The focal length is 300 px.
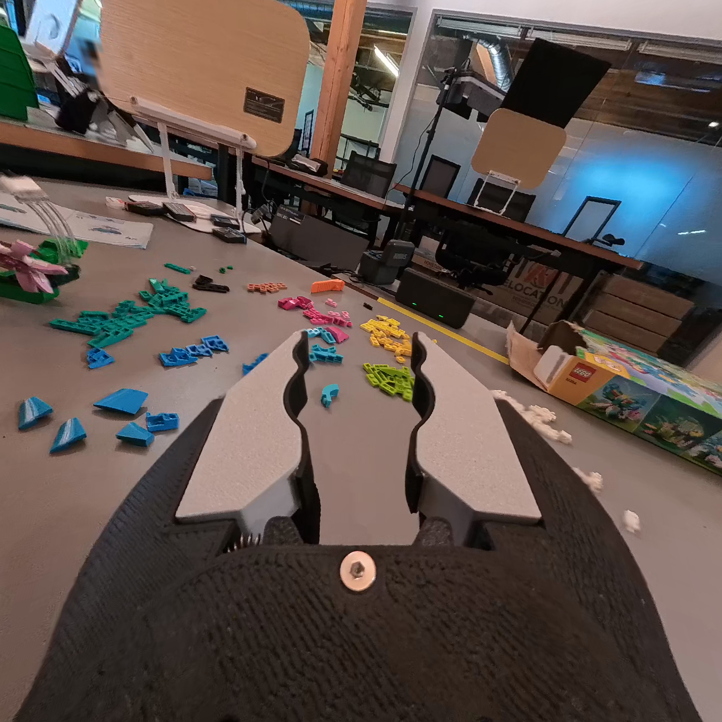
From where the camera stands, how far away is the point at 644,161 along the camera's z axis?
8.947 ft

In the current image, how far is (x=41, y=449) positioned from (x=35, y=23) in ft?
4.183

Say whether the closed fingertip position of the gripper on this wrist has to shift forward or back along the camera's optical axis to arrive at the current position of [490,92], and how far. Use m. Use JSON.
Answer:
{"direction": "forward", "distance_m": 1.198}

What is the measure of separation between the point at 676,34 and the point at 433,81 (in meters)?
1.977

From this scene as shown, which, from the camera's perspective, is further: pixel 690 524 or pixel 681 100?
pixel 681 100

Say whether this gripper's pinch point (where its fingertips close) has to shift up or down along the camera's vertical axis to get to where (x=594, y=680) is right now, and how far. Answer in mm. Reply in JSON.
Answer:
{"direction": "down", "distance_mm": 55}

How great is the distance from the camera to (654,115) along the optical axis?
2.624m

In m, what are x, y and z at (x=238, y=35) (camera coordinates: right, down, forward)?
(-0.212, -0.564, 0.525)

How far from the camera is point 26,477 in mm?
149

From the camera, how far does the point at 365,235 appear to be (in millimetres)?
2422

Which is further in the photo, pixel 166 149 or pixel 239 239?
pixel 166 149

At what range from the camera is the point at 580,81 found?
1117 mm

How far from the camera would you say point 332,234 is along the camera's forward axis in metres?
0.658

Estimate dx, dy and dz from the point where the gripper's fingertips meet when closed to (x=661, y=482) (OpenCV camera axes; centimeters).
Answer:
(29.7, 13.3, 14.6)

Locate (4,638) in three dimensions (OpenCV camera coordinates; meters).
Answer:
(-0.124, 0.096, 0.105)

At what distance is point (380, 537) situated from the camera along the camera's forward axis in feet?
0.569

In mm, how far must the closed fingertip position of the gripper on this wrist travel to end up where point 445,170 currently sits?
2699

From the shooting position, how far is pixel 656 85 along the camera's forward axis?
8.443ft

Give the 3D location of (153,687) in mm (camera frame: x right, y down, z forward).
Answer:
(-27, 42, 39)

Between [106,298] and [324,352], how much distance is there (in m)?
0.218

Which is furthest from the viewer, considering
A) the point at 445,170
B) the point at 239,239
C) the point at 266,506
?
the point at 445,170

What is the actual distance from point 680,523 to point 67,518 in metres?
0.428

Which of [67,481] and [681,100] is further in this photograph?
[681,100]

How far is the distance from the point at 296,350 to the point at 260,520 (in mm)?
66

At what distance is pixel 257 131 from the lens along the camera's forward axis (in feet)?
1.851

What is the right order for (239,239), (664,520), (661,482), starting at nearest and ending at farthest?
(664,520) < (661,482) < (239,239)

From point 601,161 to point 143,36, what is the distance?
3.783m
